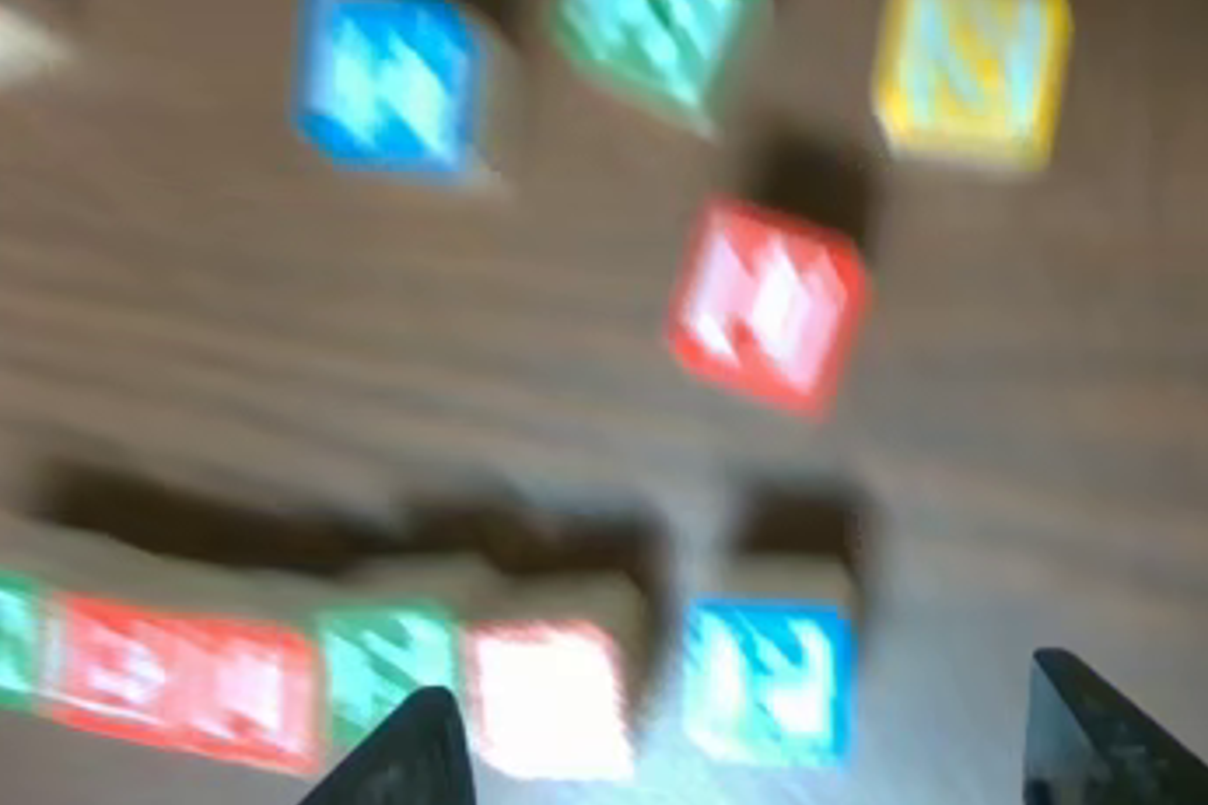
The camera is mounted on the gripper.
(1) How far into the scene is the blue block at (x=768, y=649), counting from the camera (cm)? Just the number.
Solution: 21.8
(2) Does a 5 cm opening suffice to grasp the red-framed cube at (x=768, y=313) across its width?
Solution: yes
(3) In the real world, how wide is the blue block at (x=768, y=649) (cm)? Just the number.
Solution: 3.1
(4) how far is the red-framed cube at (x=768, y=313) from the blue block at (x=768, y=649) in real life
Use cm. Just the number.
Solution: 6.4
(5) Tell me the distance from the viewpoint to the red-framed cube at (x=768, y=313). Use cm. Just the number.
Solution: 21.2
